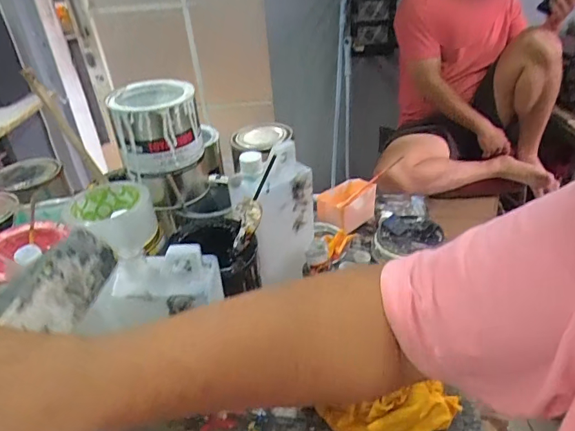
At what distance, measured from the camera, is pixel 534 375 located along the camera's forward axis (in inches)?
10.23

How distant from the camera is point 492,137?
5.411ft

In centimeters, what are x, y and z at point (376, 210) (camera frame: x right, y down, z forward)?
(17.2, -0.9, 86.0)

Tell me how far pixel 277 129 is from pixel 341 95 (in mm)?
1113

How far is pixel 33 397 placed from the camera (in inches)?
7.50

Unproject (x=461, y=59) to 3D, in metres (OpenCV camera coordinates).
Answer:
(0.697, -0.624, 1.783)

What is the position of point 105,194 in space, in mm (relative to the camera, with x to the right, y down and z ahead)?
(-227, -26, 556)

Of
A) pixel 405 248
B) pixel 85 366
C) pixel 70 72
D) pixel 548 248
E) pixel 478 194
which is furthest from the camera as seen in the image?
pixel 70 72

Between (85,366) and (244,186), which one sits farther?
(244,186)

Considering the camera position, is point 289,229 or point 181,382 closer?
point 181,382

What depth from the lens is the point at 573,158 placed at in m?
1.758

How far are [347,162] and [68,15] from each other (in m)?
1.435

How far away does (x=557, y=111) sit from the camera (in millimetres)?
1737

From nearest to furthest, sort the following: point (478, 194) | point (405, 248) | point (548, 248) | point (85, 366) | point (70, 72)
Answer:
1. point (85, 366)
2. point (548, 248)
3. point (405, 248)
4. point (478, 194)
5. point (70, 72)

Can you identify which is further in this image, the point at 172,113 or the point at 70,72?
the point at 70,72

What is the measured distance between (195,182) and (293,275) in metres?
0.190

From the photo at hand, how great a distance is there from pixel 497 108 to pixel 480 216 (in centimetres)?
41.4

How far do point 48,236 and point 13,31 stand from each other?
1505 mm

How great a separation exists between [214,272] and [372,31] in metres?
1.501

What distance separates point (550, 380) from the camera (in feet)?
0.830

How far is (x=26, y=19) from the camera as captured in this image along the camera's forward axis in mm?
1703

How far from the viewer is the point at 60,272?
0.283m

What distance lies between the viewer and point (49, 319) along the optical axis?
26.3 cm
